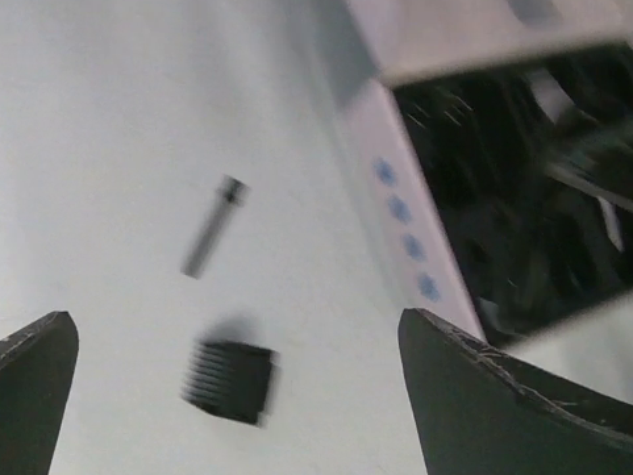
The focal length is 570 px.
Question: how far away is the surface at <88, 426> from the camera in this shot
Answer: 33.1cm

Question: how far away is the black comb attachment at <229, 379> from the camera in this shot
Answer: 36.3cm

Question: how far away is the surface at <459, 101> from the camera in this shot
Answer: 46.6cm

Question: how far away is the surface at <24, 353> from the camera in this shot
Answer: 10.7cm

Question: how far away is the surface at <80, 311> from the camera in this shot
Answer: 34.6cm

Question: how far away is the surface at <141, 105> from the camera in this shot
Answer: 39.7cm

